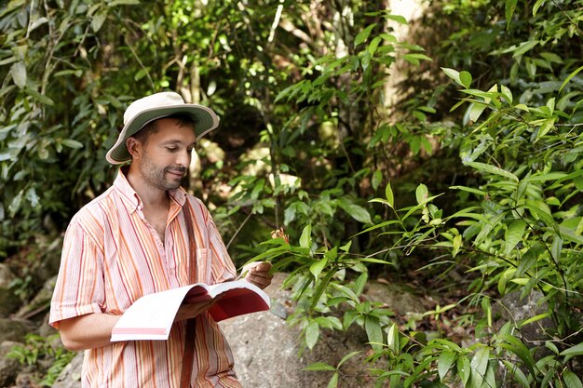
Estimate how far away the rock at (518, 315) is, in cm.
377.0
